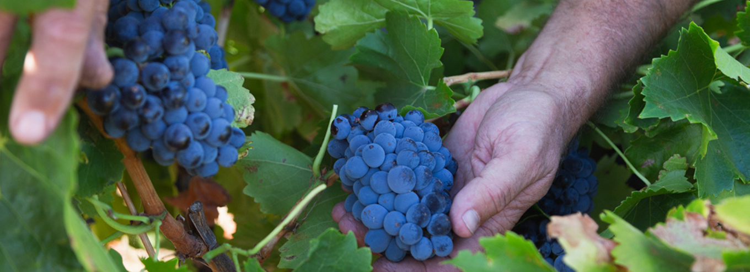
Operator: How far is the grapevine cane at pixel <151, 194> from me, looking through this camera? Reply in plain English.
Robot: Approximately 36.5 cm.
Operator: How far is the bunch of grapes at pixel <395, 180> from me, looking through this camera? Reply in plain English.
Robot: Approximately 36.9 cm.
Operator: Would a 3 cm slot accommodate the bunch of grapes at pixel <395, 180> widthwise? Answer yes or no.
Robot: no
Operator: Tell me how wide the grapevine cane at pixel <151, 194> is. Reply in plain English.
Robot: 1.0 cm wide.
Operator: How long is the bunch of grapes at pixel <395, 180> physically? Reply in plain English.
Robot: It's 10.7 cm long.
